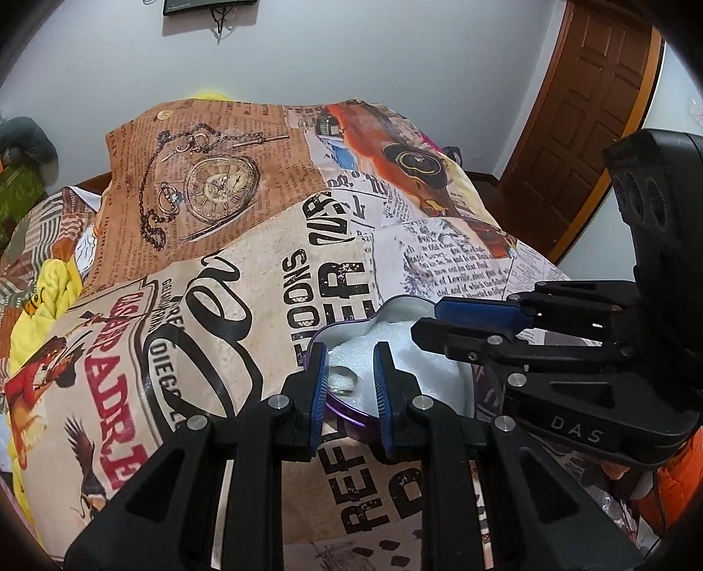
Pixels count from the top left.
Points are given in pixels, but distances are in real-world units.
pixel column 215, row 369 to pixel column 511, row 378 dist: 17.7 centimetres
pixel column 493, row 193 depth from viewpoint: 184.1 centimetres
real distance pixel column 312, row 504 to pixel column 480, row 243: 29.3 centimetres
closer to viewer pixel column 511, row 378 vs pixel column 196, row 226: Pixel column 511, row 378
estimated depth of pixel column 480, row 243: 28.2 centimetres
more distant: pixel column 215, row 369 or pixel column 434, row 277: Pixel column 434, row 277
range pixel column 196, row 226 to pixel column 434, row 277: 32.8 centimetres
